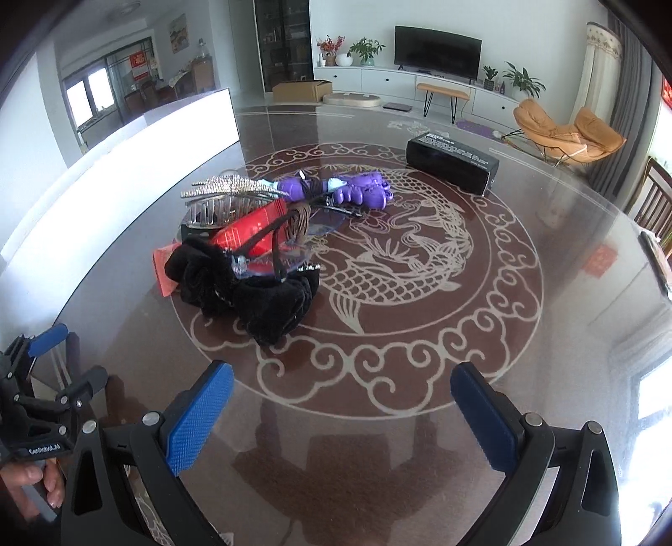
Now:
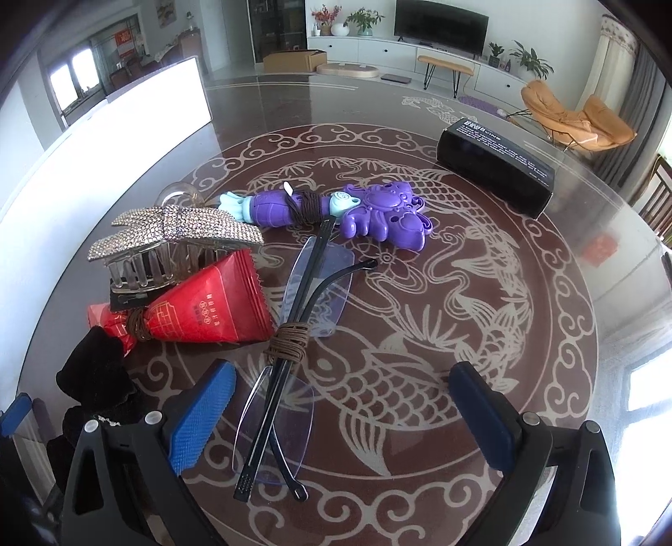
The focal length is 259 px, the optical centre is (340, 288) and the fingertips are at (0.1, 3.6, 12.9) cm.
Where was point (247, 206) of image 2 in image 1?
[276, 185]
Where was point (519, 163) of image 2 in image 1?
[464, 156]
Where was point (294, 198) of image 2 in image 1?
[306, 181]
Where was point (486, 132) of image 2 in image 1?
[443, 140]
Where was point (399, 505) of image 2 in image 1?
[371, 358]
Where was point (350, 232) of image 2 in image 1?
[340, 199]
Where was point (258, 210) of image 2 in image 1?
[283, 187]
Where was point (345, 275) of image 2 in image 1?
[336, 223]
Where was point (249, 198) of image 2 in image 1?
[276, 182]
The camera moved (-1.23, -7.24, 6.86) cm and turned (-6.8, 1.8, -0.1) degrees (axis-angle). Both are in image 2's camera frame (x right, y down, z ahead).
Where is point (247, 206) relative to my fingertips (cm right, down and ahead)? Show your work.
In image 1: (276, 185)
Lens distortion: too large to triangulate
Estimated depth ~ 14.0 cm
Right of the camera ~ -5.5 cm
Down from the camera ~ -4.8 cm
Offset = (right, down, depth) - fingertips = (-5.5, -4.8, 14.0) - (0.1, 3.6, 12.9) = (-5.6, -8.4, 1.1) cm
Between the fingers? no
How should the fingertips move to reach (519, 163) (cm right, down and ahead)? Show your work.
In image 1: (464, 156)
Lens distortion: too large to triangulate
Estimated depth ~ 15.0 cm
Right of the camera ~ 14.1 cm
Down from the camera ~ -9.9 cm
Offset = (right, down, depth) - fingertips = (14.1, -9.9, 15.0) - (0.1, 3.6, 12.9) = (14.0, -13.5, 2.1) cm
Between the fingers? no
